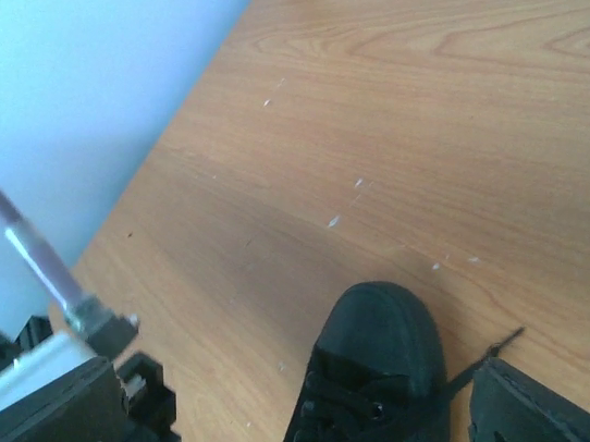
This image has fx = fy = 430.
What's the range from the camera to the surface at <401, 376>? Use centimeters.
In this image, the depth of the surface at <401, 376> is roughly 22.2 centimeters.
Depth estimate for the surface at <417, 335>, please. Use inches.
The surface at <417, 335> appears at a camera distance of 9.2 inches.
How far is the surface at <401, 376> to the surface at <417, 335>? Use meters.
A straight line from the surface at <401, 376> to the surface at <417, 335> would be 0.024 meters long.
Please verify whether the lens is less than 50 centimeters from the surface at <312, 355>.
yes
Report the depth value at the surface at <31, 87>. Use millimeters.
The surface at <31, 87> sits 598 millimeters from the camera.
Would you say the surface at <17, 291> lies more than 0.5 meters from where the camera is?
yes
